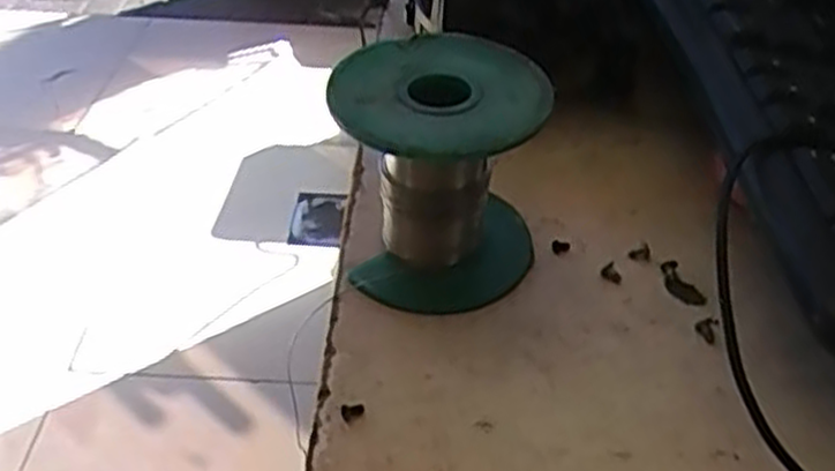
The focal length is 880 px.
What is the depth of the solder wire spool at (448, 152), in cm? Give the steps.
Endpoints: (437, 33), (437, 315)
Actual size ≈ 9.3 cm
Size in the image = 315 − 33 = 282 px
Depth = focal length × actual size / size in the image = 880 × 9.3 / 282 = 29.0 cm
